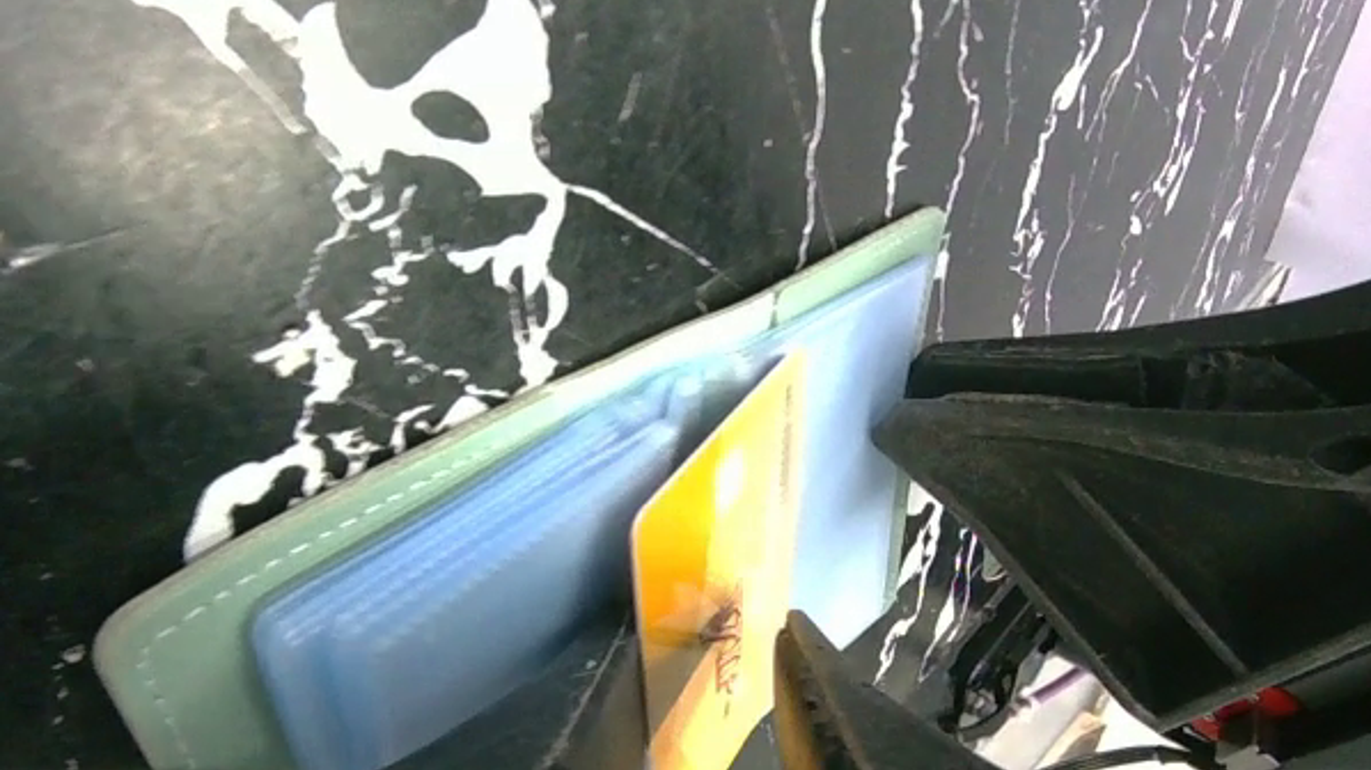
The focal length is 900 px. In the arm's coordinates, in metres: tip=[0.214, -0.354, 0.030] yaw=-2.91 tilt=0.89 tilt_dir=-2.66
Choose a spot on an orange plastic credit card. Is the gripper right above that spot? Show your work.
Orange plastic credit card: pixel (716, 532)
Where the gripper would land: (705, 624)
Error right in the picture ≈ 0.004 m
Error up in the picture ≈ 0.018 m
Picture right, in the arm's axes = (cos(yaw), sin(yaw)) = (cos(-2.91), sin(-2.91)) = (-0.973, -0.230)
Picture up, in the arm's axes = (-sin(yaw), cos(yaw)) = (0.230, -0.973)
Move = error right * picture right + error up * picture up = 0.004 * (-0.973, -0.230) + 0.018 * (0.230, -0.973) = (0.000, -0.018) m
New position = tip + move = (0.214, -0.354) + (0.000, -0.018) = (0.214, -0.372) m
Distance to move = sqrt(0.000^2 + (-0.018)^2) = 0.018 m
Lined up (within 0.02 m)? 0.018 < 0.02, so yes
